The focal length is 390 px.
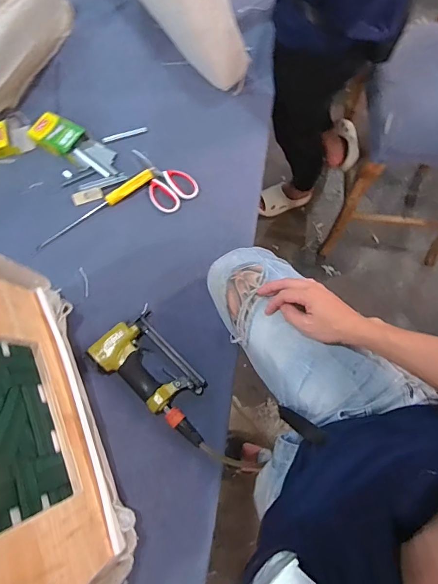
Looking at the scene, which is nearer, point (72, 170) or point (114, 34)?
point (72, 170)

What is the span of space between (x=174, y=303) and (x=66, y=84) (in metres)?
0.651

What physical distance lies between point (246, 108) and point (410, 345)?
664 millimetres

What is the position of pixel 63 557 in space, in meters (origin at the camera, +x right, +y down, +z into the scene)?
(-0.182, 0.311, 0.474)

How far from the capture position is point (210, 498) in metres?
0.674

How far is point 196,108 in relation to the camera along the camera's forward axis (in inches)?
36.08

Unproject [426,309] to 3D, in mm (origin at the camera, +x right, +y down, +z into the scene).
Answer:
(823, 68, 1519)

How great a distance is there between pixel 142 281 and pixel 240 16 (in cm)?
81.0

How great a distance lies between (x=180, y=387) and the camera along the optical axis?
0.706m

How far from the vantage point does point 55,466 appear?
566 millimetres

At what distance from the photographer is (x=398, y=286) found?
5.083 feet

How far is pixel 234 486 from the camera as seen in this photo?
4.266ft

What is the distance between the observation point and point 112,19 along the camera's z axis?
1035mm

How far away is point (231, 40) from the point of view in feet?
2.524

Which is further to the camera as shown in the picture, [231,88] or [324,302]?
[231,88]

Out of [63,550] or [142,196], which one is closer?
[63,550]

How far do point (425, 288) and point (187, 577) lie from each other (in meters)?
1.333

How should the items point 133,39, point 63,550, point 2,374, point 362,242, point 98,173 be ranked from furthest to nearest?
point 362,242, point 133,39, point 98,173, point 2,374, point 63,550

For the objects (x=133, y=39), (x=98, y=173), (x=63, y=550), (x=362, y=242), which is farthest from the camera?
(x=362, y=242)

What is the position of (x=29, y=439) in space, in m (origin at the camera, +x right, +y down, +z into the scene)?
(-0.252, 0.196, 0.534)

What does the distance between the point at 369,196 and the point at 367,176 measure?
0.607 m

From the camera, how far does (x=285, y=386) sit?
61.8 centimetres

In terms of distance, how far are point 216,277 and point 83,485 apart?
0.384 metres
